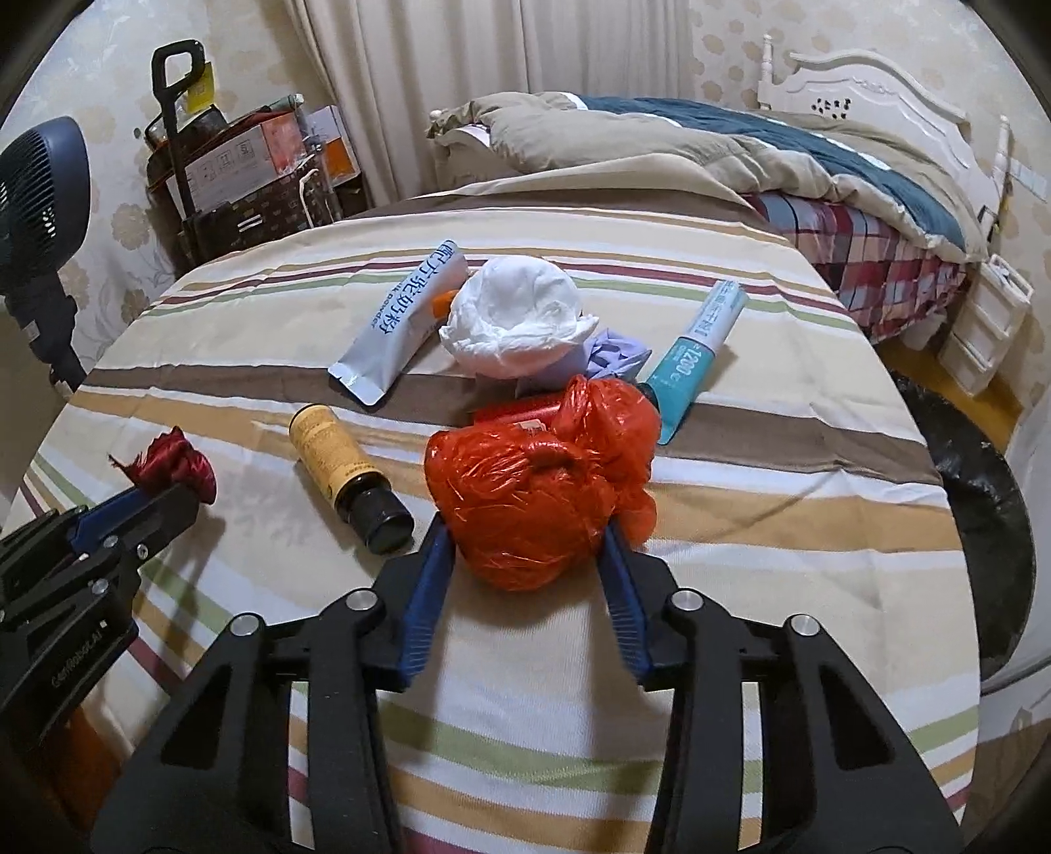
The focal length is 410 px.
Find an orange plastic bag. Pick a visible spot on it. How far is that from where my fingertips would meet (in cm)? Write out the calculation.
Where the fingertips would meet: pixel (530, 536), depth: about 12.9 cm
Orange plastic bag: pixel (527, 502), depth: about 10.4 cm
Forward = object depth - fingertip depth = 10.4 - 12.9 = -2.5 cm
Right of the fingertips: about -0.1 cm
Down from the fingertips: about -1.6 cm
Total distance = sqrt(forward^2 + right^2 + down^2) = sqrt((-2.5)^2 + (-0.1)^2 + (-1.6)^2) = 3.0 cm
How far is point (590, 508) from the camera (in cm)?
10.8
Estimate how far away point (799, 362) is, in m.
0.179
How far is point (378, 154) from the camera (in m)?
1.470
